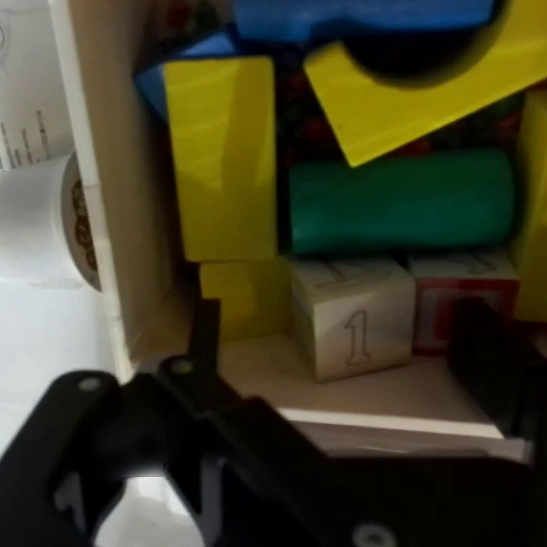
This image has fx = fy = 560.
What size is the yellow block along its longest edge? Tell me briefly. around 5.8 cm
Can you tell how far the yellow arch is from the camera? Tell me briefly. Looks like 13.9 cm.
What's the 3D distance the white cup at column 15, row 224 to the beige box at column 121, row 152? Tell me briefly. About 4.6 cm apart.
Width across the green cylinder, please. Tell me briefly. Roughly 2.6 cm.
